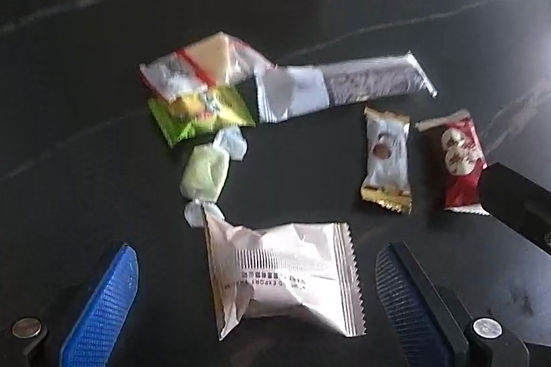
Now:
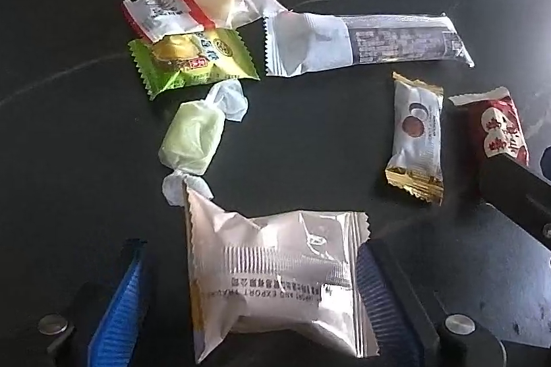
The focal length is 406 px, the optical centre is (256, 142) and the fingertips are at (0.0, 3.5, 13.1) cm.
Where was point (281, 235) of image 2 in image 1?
[277, 241]
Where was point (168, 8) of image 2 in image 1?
[177, 71]
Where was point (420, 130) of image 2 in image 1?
[388, 153]
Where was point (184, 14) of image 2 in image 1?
[190, 76]
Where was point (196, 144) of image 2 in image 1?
[209, 178]
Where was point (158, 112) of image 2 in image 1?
[176, 156]
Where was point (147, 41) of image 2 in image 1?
[163, 100]
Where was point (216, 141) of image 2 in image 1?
[224, 175]
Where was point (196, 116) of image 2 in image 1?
[207, 156]
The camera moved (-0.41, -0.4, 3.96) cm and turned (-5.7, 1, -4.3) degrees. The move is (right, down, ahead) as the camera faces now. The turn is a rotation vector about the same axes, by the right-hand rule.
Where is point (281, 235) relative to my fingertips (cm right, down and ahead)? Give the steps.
In image 1: (277, 241)
Lens distortion: small
Corrected for the turn = (277, 241) rotated by (5.7, -1, 4.3) degrees = (264, 200)
Shift in y = 200 − 235 = -35 px
Pixels from centre = 200 − 142 = 58 px
Depth = (focal length × move down − pixels from centre × move ahead) ÷ shift = (406 × (-0.4) − 58 × 3.96) ÷ (-35) = (-162.4 − 229.68) ÷ (-35) = -392.08 ÷ (-35) = 11.2 cm
Right of the camera = (x − centre x) × depth ÷ focal length = (281 − 256) × 11.2 ÷ 406 = 0.7 cm
Down from the camera = (y − centre y) × depth ÷ focal length = (235 − 142) × 11.2 ÷ 406 = 2.6 cm
From the fingertips = (right, down, depth) − fingertips = (0.7, 2.6, 11.2) − (0.0, 3.5, 13.1) = (0.7, -0.9, -1.9) cm
Would the fingertips close on that exact spot? maybe
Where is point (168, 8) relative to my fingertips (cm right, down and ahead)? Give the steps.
In image 1: (177, 71)
Lens distortion: too large to triangulate
Depth by eye ≈ 15.6 cm
Right of the camera ≈ -3.6 cm
Down from the camera ≈ -5.4 cm
From the fingertips = (right, down, depth) − fingertips = (-3.6, -5.4, 15.6) − (0.0, 3.5, 13.1) = (-3.6, -8.9, 2.5) cm
Would the fingertips close on that exact spot? no
